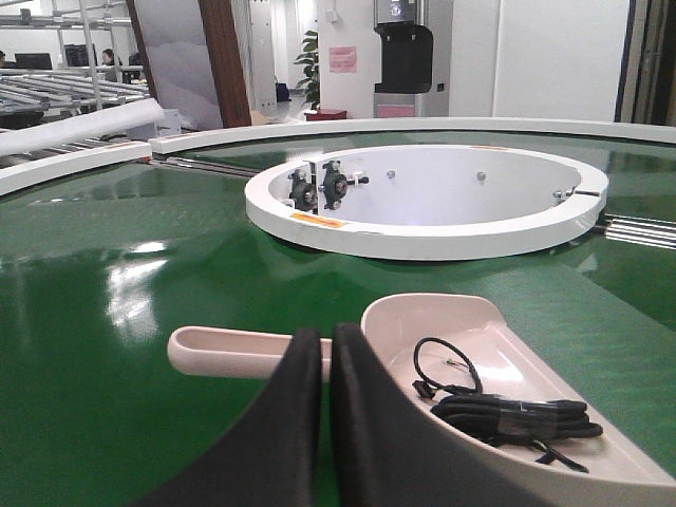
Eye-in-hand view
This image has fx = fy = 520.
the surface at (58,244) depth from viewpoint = 74.1 cm
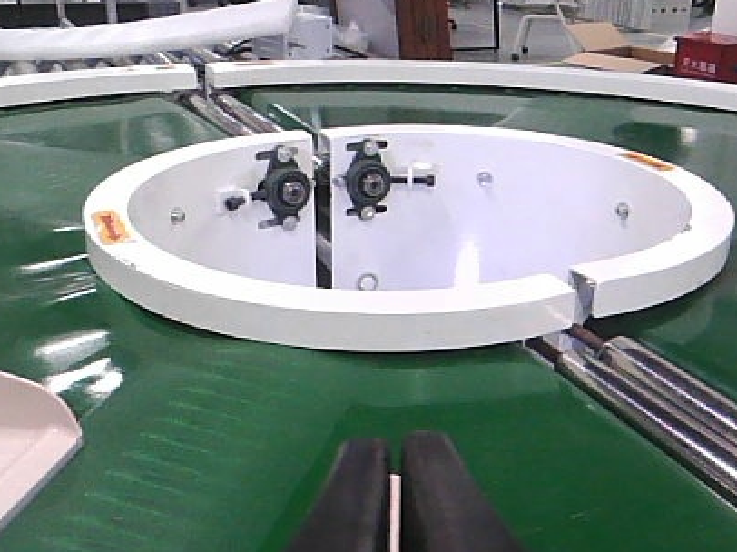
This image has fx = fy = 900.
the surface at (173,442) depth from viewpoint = 55.6 cm
